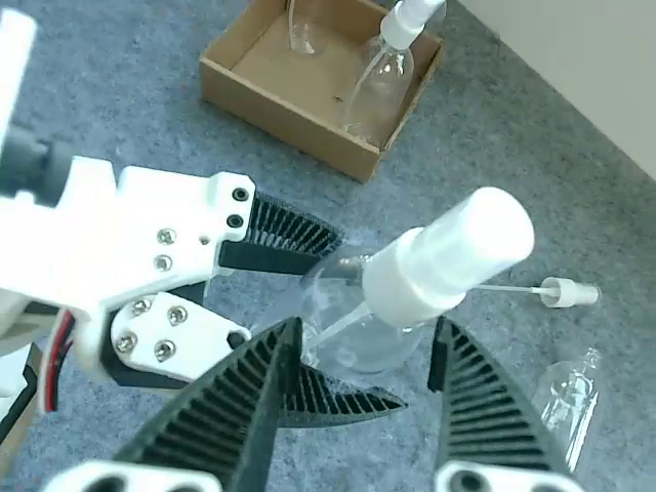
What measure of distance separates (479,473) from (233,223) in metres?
0.11

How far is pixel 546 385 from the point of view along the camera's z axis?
325mm

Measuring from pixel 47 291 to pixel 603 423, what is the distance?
34.7 cm

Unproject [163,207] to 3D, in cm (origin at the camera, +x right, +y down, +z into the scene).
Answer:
(-5.4, -1.2, 14.1)

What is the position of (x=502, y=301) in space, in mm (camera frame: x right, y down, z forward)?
(123, 42, 348)

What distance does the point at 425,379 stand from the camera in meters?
0.31

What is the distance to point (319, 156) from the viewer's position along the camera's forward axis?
1.193 ft

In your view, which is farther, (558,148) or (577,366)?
(558,148)

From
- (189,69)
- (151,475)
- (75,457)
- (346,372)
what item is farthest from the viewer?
(189,69)

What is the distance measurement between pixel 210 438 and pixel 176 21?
40.9cm

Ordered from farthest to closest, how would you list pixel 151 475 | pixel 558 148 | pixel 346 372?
pixel 558 148, pixel 346 372, pixel 151 475

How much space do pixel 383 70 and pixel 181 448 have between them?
11.09 inches

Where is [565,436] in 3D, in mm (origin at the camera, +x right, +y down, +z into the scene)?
(152, 127, 312)

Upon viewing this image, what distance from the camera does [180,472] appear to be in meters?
0.08

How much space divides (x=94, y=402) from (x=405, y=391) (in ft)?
0.61

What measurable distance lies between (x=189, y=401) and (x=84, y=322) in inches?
1.87

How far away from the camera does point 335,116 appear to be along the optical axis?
1.279ft

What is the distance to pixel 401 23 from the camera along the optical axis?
0.28m

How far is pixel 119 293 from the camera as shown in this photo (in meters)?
0.12

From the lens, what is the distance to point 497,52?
473 millimetres

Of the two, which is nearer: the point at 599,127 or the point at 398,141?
the point at 398,141

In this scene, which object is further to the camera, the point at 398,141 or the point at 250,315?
the point at 398,141

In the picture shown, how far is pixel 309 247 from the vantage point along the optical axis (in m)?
0.17
